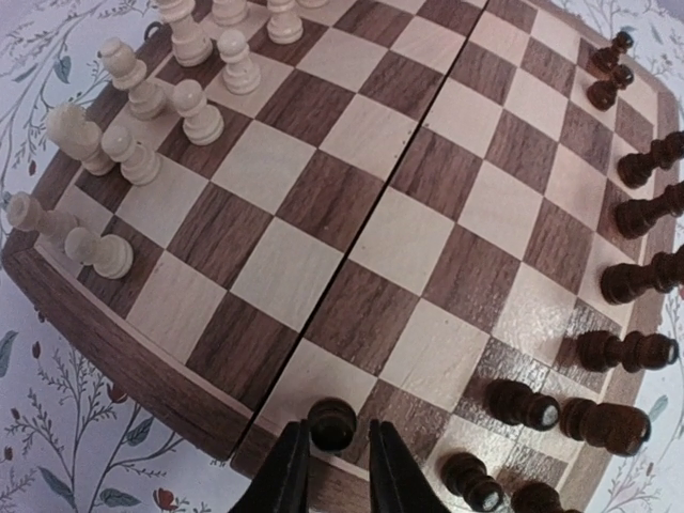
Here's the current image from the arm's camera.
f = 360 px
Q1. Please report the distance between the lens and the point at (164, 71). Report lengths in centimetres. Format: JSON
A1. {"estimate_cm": 14.2}

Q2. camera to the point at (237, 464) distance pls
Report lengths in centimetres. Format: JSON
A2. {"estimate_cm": 10.7}

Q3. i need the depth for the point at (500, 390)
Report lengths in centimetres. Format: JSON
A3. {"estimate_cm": 11.2}

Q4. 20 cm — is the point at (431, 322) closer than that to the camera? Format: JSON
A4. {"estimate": true}

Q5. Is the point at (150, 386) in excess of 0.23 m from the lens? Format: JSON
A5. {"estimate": false}

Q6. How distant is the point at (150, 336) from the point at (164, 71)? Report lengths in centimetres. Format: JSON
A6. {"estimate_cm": 11.7}

